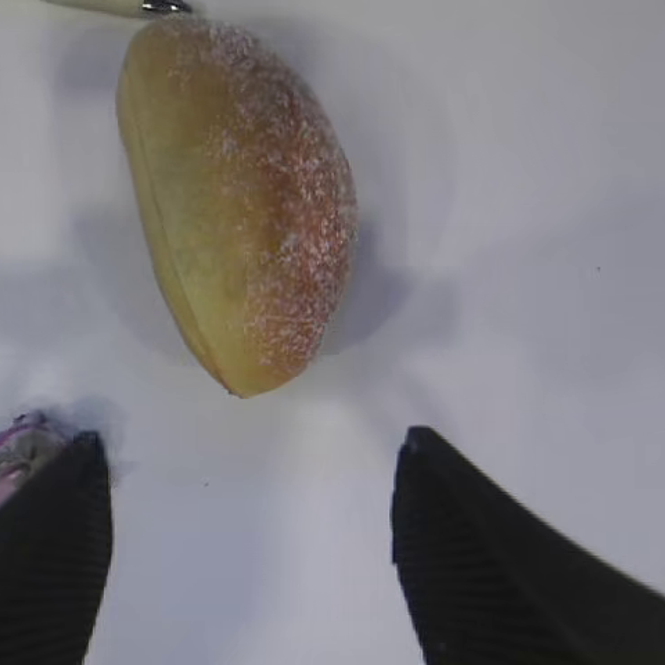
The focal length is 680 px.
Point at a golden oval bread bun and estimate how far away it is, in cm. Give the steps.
Location: (237, 194)
Edge pixels: (142, 224), (351, 172)
Span in pixels = sqrt((351 - 142)^2 + (224 - 172)^2) = 215 px
Actual span ≈ 6.0 cm
Distance from the camera = focal length * actual span / span in pixels = 680 * 6.0 / 215 = 19.0 cm
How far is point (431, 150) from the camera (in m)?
0.231
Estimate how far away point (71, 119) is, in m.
0.242
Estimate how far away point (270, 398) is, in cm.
23.0
